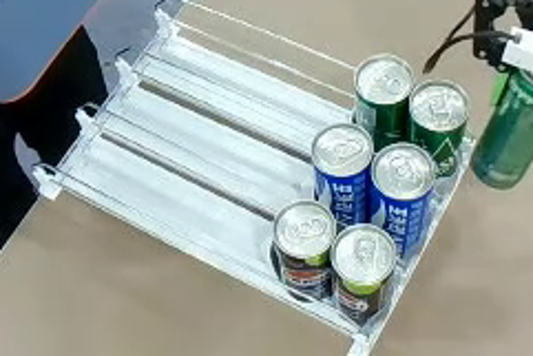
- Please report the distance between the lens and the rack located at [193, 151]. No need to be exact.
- 82 centimeters.
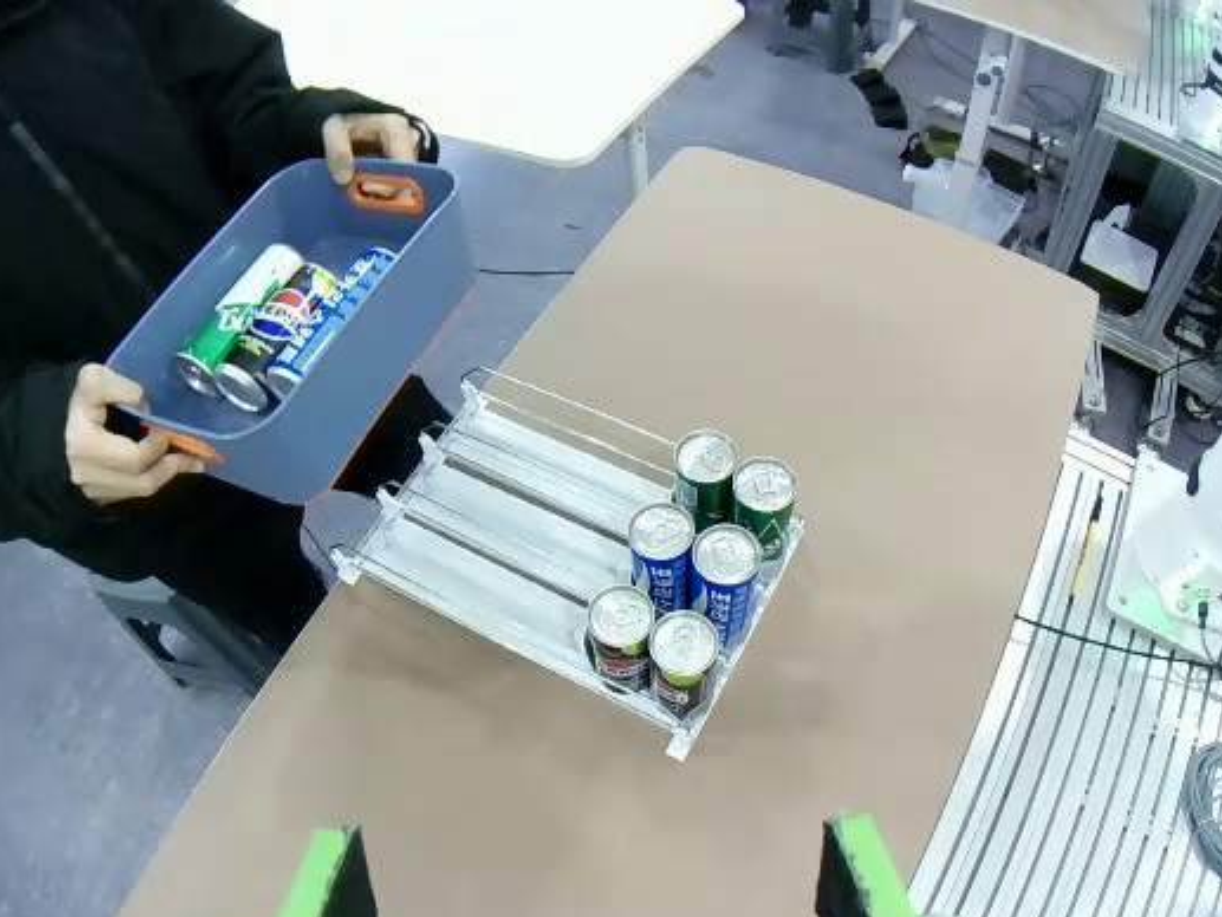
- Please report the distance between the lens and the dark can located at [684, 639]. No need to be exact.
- 62 centimeters.
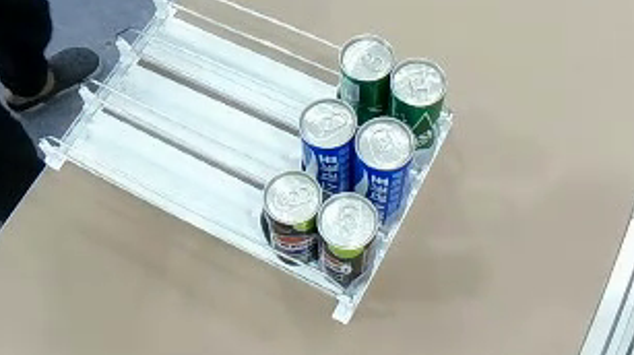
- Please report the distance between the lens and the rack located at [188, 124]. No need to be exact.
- 82 centimeters.
